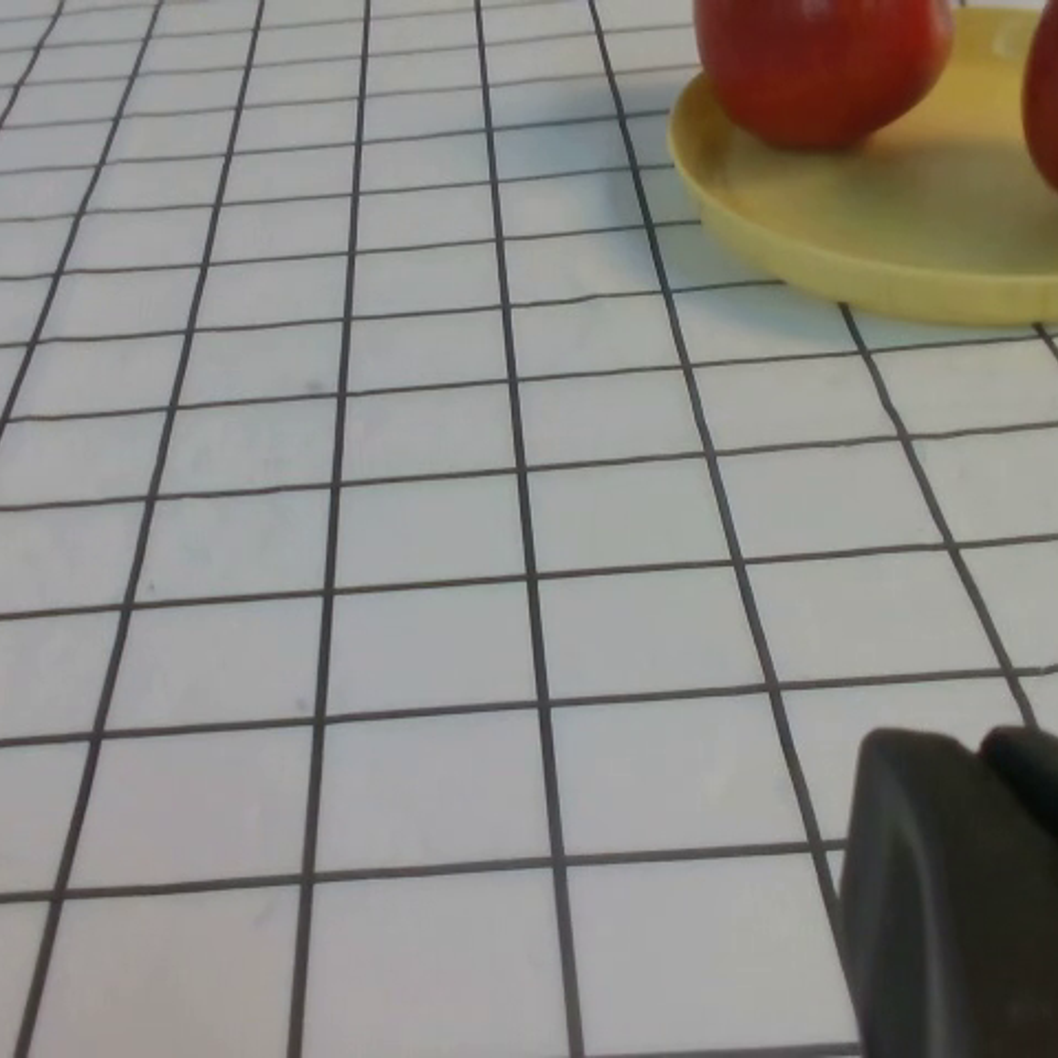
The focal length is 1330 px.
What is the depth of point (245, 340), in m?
0.402
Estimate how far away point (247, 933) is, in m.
0.251
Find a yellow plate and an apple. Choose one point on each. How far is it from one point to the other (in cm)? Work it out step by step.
Yellow plate: pixel (935, 221), depth ≈ 40.5 cm
Apple: pixel (814, 76), depth ≈ 40.1 cm
Gap across the image ≈ 5.7 cm
Depth gap = 40.5 - 40.1 = 0.4 cm
Distance = √(gap across the image² + depth gap²) = √(5.7² + 0.4²) = 5.7 cm
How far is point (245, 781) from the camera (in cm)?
27.7
